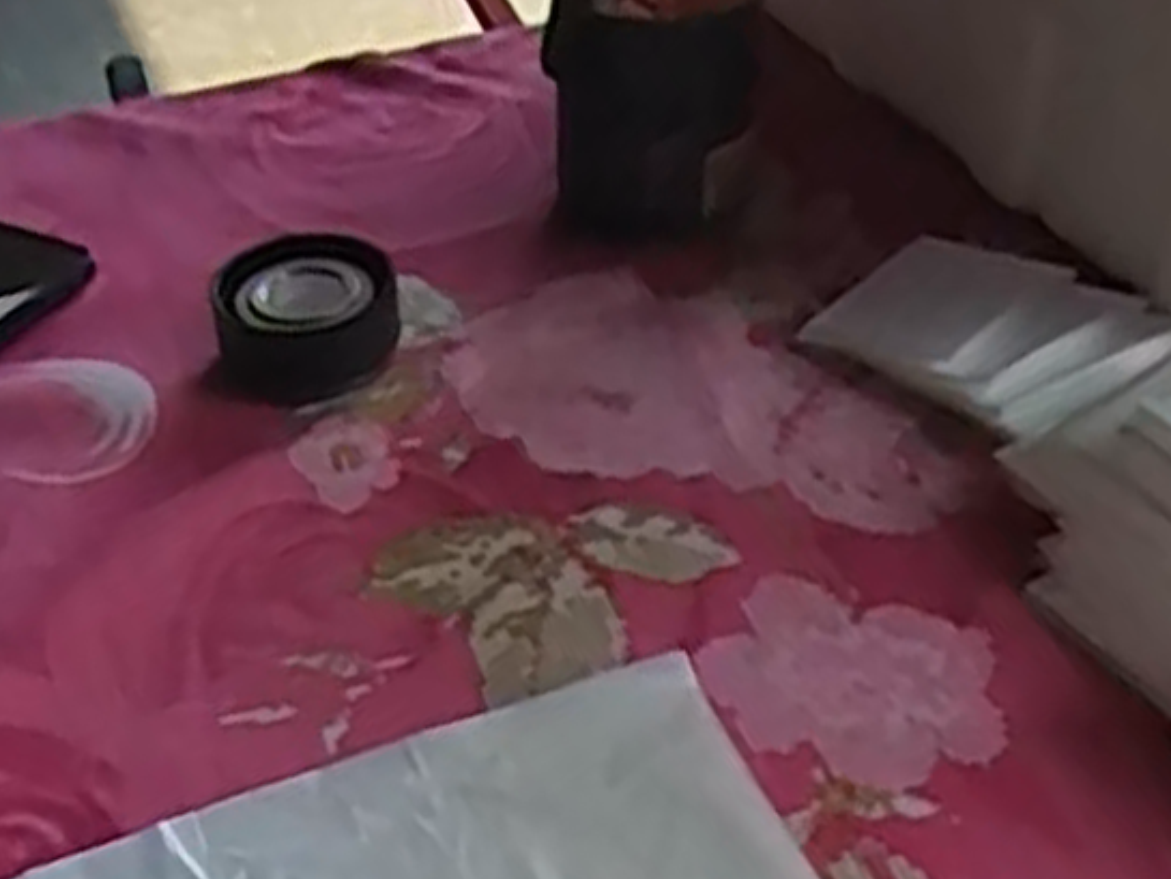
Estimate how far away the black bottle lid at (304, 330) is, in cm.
62.1
